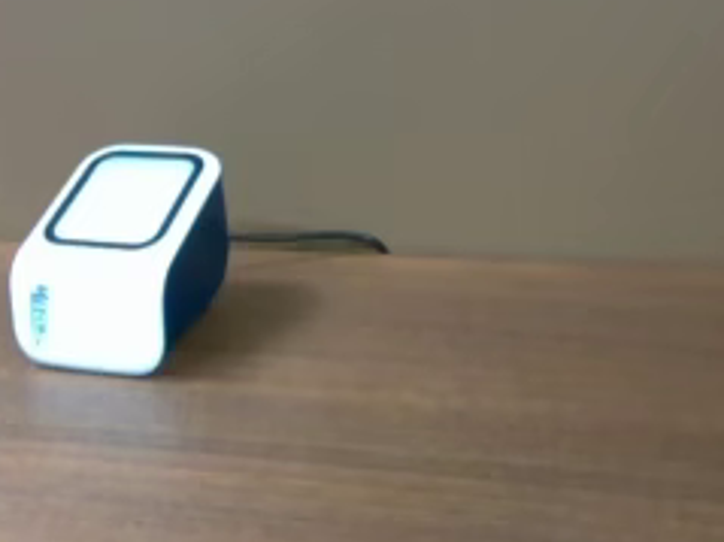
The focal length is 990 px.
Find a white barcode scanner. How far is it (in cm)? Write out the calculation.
Location: (122, 258)
Endpoints: (13, 260), (225, 260)
Span in pixels = 225 − 13 = 212 px
Actual span ≈ 11.2 cm
Distance from the camera = focal length × actual span / span in pixels = 990 × 11.2 / 212 = 52.3 cm
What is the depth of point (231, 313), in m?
0.575
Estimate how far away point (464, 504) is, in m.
0.407
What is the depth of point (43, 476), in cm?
43.6
